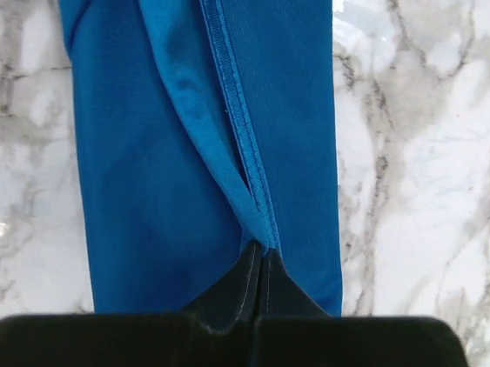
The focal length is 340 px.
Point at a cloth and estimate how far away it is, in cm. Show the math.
Location: (204, 103)
Opposite edges: (78, 161), (335, 152)
Span in the image = sqrt((335 - 78)^2 + (161 - 152)^2) = 257 px
True span ≈ 10.6 cm
Distance from the camera = focal length * true span / span in the image = 340 * 10.6 / 257 = 14.0 cm
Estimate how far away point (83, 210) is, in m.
0.140
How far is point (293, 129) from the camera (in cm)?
14.6
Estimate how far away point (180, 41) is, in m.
0.127
